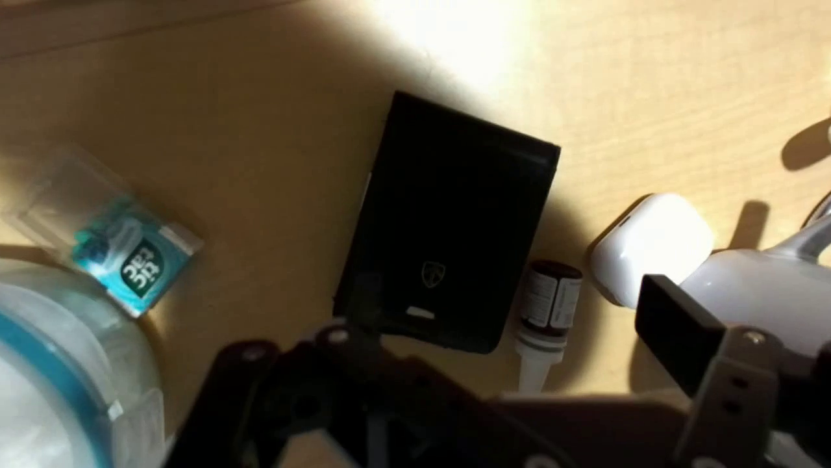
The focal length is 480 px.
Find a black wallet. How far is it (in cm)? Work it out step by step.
Pixel: (463, 171)
Opposite edges: (412, 337), (479, 119)
Span in the image = sqrt((479 - 412)^2 + (337 - 119)^2) = 228 px
Actual span: about 10.7 cm
Distance from the camera = focal length * actual span / span in the image = 480 * 10.7 / 228 = 22.5 cm
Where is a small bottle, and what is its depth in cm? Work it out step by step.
Pixel: (555, 278)
Opposite edges: (521, 323), (566, 333)
Span in the image = sqrt((566 - 521)^2 + (333 - 323)^2) = 46 px
Actual span: about 2.3 cm
Distance from the camera = focal length * actual span / span in the image = 480 * 2.3 / 46 = 24.0 cm
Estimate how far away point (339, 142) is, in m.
0.23
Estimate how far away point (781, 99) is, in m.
0.26
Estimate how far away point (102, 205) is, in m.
0.22
